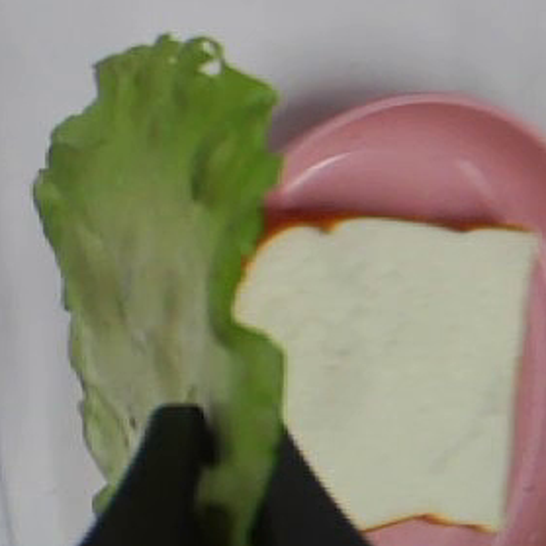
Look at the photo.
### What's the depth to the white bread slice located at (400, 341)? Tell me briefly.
Estimated at 0.317 m.

